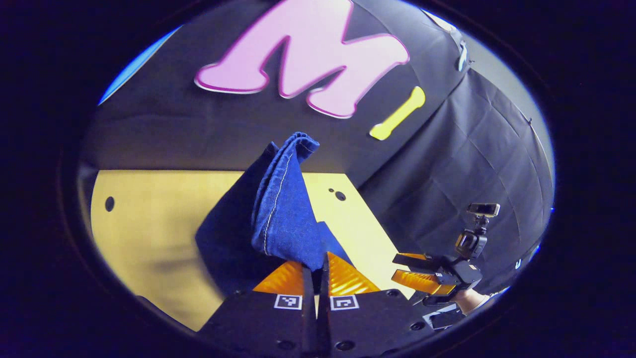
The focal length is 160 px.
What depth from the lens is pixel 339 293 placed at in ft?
0.207
